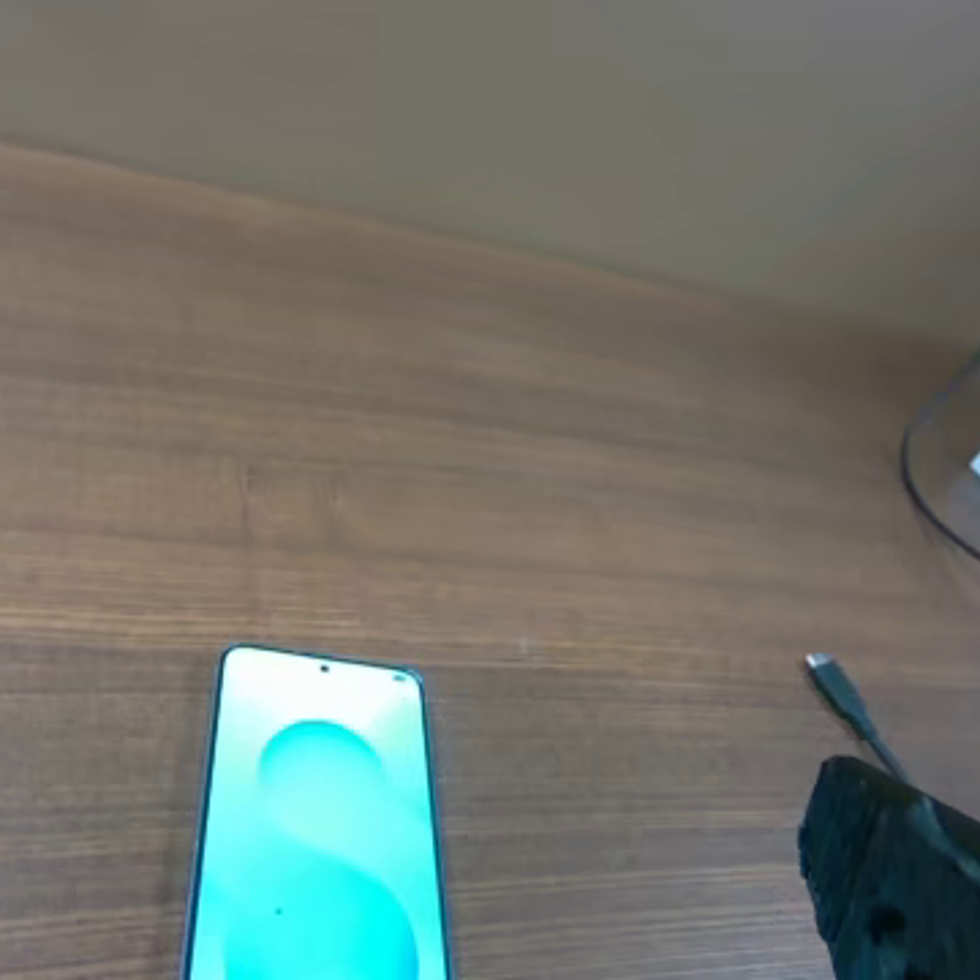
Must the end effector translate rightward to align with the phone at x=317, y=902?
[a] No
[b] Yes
[a] No
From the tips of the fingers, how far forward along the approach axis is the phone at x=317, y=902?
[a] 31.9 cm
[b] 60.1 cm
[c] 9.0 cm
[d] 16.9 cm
[c] 9.0 cm
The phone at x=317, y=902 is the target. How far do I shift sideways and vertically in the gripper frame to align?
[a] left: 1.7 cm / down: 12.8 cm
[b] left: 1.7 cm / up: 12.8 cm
[a] left: 1.7 cm / down: 12.8 cm
